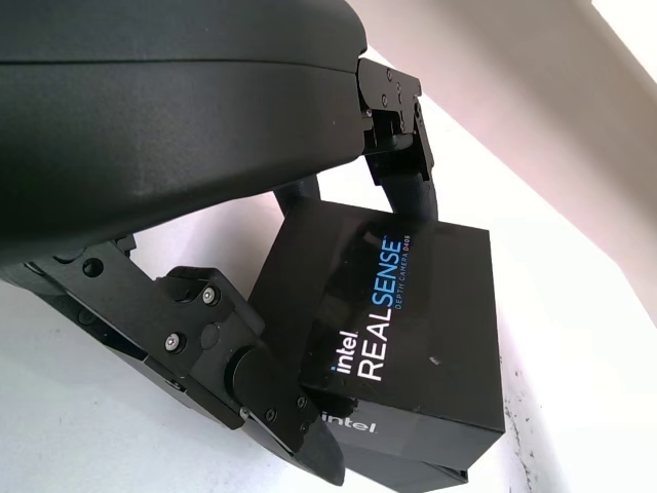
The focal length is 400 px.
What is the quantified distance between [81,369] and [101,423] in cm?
2.2

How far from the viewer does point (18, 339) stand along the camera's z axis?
0.15 m

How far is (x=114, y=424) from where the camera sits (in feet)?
0.50

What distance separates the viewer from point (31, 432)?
0.14 m

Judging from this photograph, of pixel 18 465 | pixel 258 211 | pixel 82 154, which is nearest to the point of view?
pixel 82 154

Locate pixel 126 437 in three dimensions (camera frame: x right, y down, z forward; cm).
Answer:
(-7.6, 7.4, 15.1)

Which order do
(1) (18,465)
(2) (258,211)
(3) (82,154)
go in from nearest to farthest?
(3) (82,154) → (1) (18,465) → (2) (258,211)

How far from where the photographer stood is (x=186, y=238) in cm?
22.4

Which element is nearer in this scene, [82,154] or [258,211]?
[82,154]

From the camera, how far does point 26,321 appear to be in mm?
154

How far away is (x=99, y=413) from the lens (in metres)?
0.15

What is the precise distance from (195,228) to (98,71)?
0.625 ft

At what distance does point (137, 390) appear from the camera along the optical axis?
0.532 feet

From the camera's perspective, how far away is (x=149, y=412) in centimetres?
16.1

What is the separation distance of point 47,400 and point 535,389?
14.02 inches

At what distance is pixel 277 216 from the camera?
276mm

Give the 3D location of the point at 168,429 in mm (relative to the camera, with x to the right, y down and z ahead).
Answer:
(-64, 76, 161)

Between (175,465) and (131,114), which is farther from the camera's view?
(175,465)

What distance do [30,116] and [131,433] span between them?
14.5cm

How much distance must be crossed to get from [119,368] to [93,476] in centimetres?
3.9

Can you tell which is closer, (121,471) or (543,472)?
(121,471)

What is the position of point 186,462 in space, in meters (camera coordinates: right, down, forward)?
(-0.056, 0.087, 0.158)
